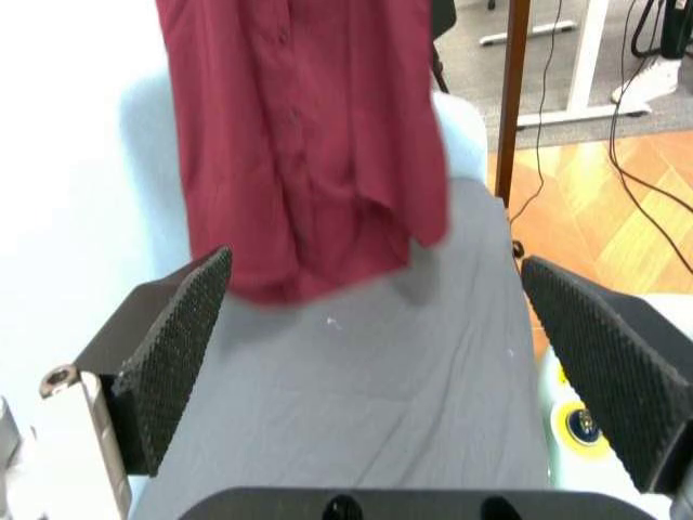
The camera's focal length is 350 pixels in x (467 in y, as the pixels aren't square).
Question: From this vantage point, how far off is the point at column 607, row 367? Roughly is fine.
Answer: Roughly 9 centimetres.

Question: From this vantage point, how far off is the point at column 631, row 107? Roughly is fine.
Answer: Roughly 155 centimetres.

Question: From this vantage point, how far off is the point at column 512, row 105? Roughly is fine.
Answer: Roughly 95 centimetres.

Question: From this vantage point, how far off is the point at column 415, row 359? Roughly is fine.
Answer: Roughly 52 centimetres.

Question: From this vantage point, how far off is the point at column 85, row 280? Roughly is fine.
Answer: Roughly 51 centimetres.

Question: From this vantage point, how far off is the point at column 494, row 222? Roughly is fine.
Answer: Roughly 68 centimetres.

